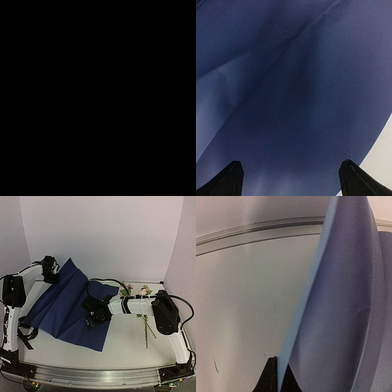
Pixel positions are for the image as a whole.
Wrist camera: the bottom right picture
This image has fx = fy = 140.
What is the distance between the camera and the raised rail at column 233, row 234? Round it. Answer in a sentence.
The raised rail at column 233, row 234 has a depth from the camera of 22 cm.
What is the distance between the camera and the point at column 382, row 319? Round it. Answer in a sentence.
The point at column 382, row 319 has a depth from the camera of 20 cm.
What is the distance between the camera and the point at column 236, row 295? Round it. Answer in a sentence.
The point at column 236, row 295 has a depth from the camera of 19 cm.
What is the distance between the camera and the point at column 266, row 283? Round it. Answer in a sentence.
The point at column 266, row 283 has a depth from the camera of 20 cm.
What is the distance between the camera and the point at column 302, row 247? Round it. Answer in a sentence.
The point at column 302, row 247 has a depth from the camera of 21 cm.
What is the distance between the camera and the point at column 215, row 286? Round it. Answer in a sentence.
The point at column 215, row 286 has a depth from the camera of 19 cm.
